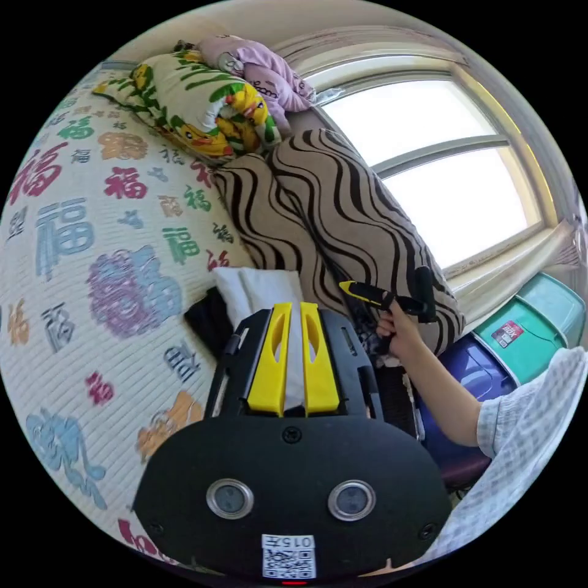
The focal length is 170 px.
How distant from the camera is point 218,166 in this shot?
0.453 m

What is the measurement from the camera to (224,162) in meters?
0.448

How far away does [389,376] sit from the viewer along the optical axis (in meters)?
0.497
